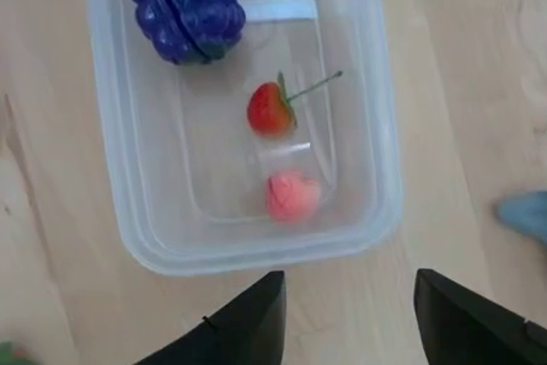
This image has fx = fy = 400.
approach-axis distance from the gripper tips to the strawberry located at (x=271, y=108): 11.5cm
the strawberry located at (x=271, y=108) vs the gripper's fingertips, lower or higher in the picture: higher
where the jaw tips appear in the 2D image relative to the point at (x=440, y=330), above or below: above
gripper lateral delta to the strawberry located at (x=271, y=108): 3.1cm left
